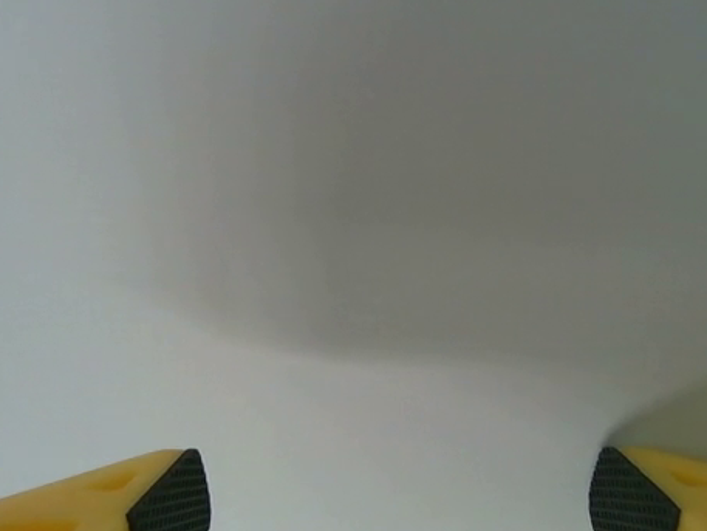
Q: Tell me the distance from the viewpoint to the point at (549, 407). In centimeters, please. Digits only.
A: 8.9
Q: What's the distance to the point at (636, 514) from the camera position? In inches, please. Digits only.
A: 3.1
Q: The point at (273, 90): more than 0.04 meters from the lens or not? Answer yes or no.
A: Yes.
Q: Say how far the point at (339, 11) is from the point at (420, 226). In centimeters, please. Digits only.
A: 3.1
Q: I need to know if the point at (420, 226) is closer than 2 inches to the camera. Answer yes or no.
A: No.
